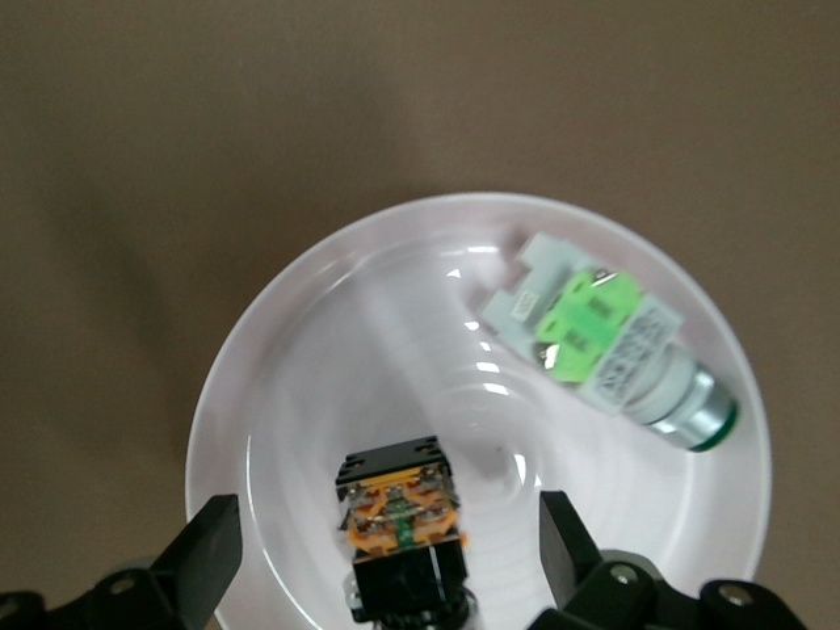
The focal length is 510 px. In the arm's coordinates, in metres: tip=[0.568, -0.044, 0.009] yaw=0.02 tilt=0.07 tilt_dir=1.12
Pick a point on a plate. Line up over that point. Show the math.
Plate: at (362, 351)
Spot straight below the gripper: (389, 501)
Gap right in the picture ≈ -0.008 m
Gap up in the picture ≈ 0.049 m
Picture right, in the arm's axes = (cos(yaw), sin(yaw)) = (cos(0.02), sin(0.02)) = (1.000, 0.020)
Picture up, in the arm's axes = (-sin(yaw), cos(yaw)) = (-0.020, 1.000)
Move = gap right × picture right + gap up × picture up = -0.008 × (1.000, 0.020) + 0.049 × (-0.020, 1.000) = (-0.009, 0.049) m
Target = tip + move = (0.568, -0.044) + (-0.009, 0.049) = (0.559, 0.005) m
Length of the move = √((-0.009)² + 0.049²) = 0.050 m
Already lined up (within 0.02 m)? 0.050 ≥ 0.02, so no
